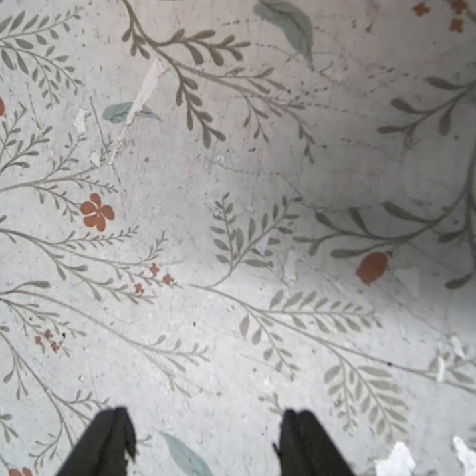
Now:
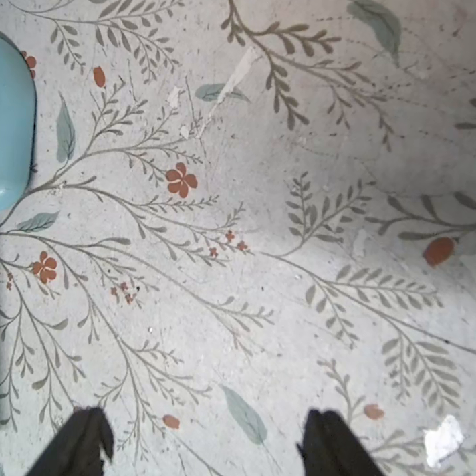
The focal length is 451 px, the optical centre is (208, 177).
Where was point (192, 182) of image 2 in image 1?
[109, 214]
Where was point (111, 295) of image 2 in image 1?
[35, 345]
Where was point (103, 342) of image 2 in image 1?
[33, 397]
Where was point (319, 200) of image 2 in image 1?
[244, 222]
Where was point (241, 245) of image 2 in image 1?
[167, 278]
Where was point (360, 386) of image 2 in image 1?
hidden
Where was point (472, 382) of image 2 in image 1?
[419, 405]
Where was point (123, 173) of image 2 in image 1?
[34, 209]
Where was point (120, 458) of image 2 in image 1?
out of view
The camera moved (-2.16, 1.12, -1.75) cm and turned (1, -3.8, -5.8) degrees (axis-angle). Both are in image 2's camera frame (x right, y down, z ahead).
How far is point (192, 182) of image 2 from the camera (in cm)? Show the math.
Match in image 1: (109, 214)
Lens distortion: small
With the camera's turn undone = (109, 214) rotated by (-1, 3.8, 5.8) degrees = (136, 213)
Shift in x = 136 - 192 = -56 px
Pixels from centre = 136 - 208 = -72 px
Depth = (focal length * move right - pixels from centre * move ahead) / shift = (451 * (-2.16) - (-72) * (-1.75)) / (-56) = (-974.16 - 126) / (-56) = -1100.16 / (-56) = 19.6 cm
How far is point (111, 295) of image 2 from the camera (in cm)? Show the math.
Match in image 1: (35, 345)
Lens distortion: small, but non-square pixels can throw off triangulation
Estimated depth ~ 21.6 cm
